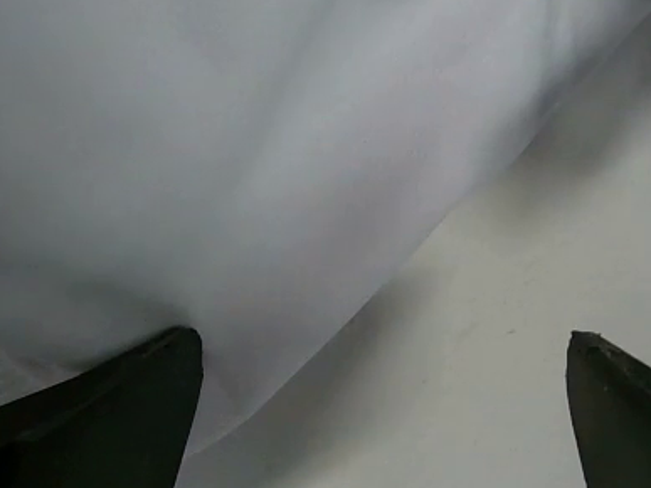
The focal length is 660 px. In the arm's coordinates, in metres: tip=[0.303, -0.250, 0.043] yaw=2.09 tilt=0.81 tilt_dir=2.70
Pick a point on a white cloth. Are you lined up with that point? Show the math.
White cloth: pixel (192, 91)
Going straight down, the gripper lands at: (312, 300)
Offset right in the picture: about -0.024 m
Offset up in the picture: about 0.055 m
Picture right, in the arm's axes = (cos(yaw), sin(yaw)) = (cos(2.09), sin(2.09)) = (-0.496, 0.868)
Picture up, in the arm's axes = (-sin(yaw), cos(yaw)) = (-0.868, -0.496)
Move = offset right * picture right + offset up * picture up = -0.024 * (-0.496, 0.868) + 0.055 * (-0.868, -0.496) = (-0.036, -0.048) m
New position = tip + move = (0.303, -0.250) + (-0.036, -0.048) = (0.267, -0.298) m
Length of the move = sqrt((-0.036)^2 + (-0.048)^2) = 0.060 m
Lined up (within 0.02 m)? 0.060 >= 0.02, so no
